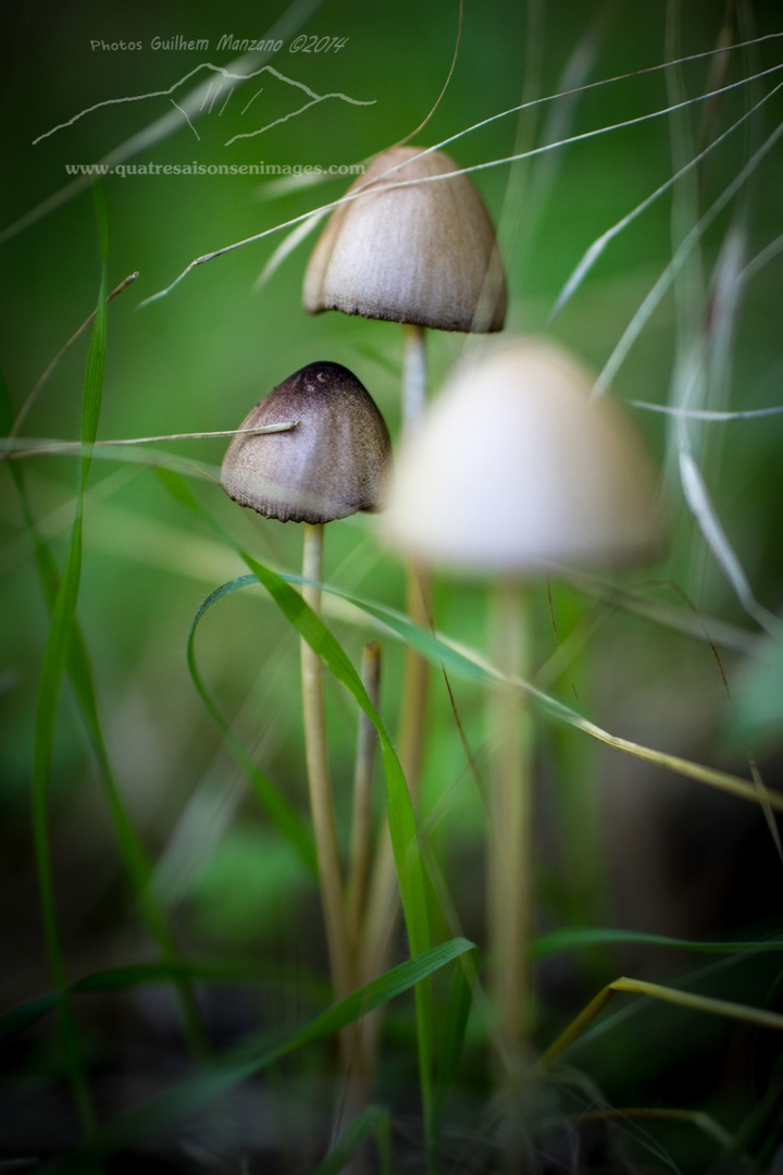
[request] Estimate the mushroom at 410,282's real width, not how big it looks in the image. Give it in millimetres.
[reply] 23 mm
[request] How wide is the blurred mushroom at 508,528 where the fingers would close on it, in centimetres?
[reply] 2.7 cm
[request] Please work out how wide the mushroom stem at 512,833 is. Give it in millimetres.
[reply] 4 mm
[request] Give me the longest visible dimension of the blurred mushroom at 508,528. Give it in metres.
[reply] 0.074 m
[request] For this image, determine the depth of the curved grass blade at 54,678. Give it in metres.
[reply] 0.111 m
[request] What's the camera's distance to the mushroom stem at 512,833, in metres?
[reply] 0.113 m
